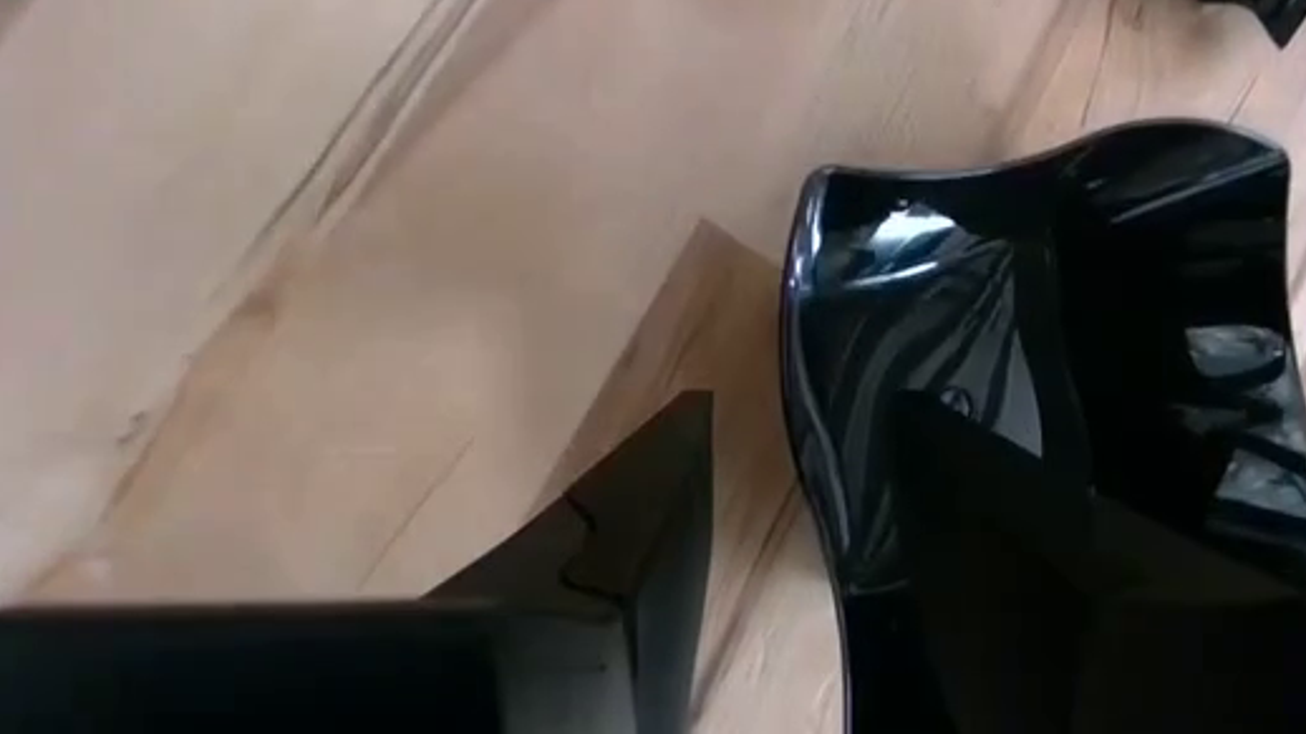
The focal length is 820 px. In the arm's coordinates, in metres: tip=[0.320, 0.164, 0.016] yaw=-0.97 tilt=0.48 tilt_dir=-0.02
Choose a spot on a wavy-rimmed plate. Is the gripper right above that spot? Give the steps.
Wavy-rimmed plate: at (1072, 382)
Going straight down, the gripper lands at: (748, 396)
Offset right in the picture ≈ 0.048 m
Offset up in the picture ≈ 0.003 m
Picture right, in the arm's axes = (cos(yaw), sin(yaw)) = (cos(-0.97), sin(-0.97)) = (0.565, -0.825)
Picture up, in the arm's axes = (-sin(yaw), cos(yaw)) = (0.825, 0.565)
Move = offset right × picture right + offset up × picture up = 0.048 × (0.565, -0.825) + 0.003 × (0.825, 0.565) = (0.030, -0.038) m
Goal = tip + move = (0.320, 0.164) + (0.030, -0.038) = (0.350, 0.126) m
Length of the move = √(0.030² + (-0.038)²) = 0.048 m
Lined up (within 0.02 m)? 0.048 ≥ 0.02, so no
